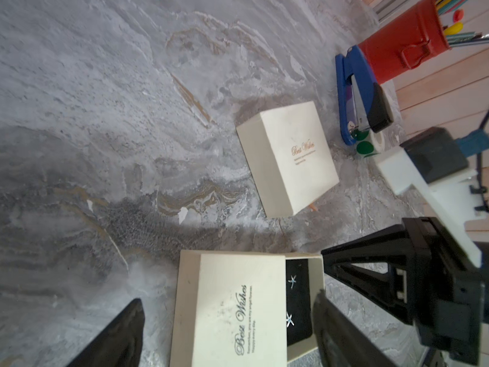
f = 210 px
(1) How much should the claw move across and up or down to aim at the cream cardboard drawer-style jewelry box near 285,148?
Solution: In the wrist camera view, aligning the jaws with the cream cardboard drawer-style jewelry box near 285,148 takes a move of 5.3 centimeters right and 3.2 centimeters up.
(2) Moving forward 6.6 centimeters along where it's aimed, does the hand stay short of the cream cardboard drawer-style jewelry box near 285,148?
Solution: yes
(3) TCP to the blue stapler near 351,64, side/vertical/depth components?
Solution: The gripper-frame move from the fingertips to the blue stapler is 20.2 centimeters right, 10.5 centimeters up and 32.3 centimeters forward.
